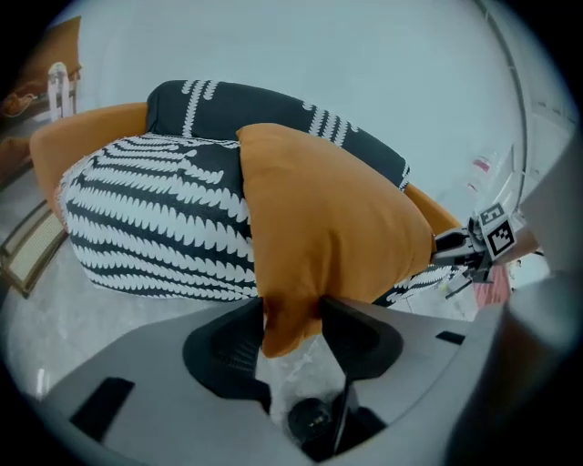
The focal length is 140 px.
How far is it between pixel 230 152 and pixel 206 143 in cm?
10.5

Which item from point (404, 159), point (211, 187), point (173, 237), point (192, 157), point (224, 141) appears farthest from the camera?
point (404, 159)

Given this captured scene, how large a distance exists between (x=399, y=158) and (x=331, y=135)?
20.14 inches

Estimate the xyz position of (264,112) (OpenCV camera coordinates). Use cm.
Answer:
(-12.7, -52.8, 50.0)

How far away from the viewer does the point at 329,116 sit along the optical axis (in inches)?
21.61

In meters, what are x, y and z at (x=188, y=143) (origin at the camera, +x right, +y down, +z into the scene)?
(-0.351, -0.292, 0.351)

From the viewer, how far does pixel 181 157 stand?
0.258m

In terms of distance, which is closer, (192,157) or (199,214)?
(199,214)

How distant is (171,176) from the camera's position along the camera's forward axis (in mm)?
197

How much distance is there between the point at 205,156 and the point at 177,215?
20.2cm

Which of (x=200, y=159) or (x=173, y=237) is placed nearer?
(x=173, y=237)

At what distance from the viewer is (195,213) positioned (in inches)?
7.04

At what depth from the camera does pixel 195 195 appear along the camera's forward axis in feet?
0.626

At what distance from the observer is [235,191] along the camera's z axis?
21.6 centimetres

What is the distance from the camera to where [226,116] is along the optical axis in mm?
481

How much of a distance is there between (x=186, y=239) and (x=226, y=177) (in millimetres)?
136

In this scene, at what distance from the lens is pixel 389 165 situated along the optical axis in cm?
69.9
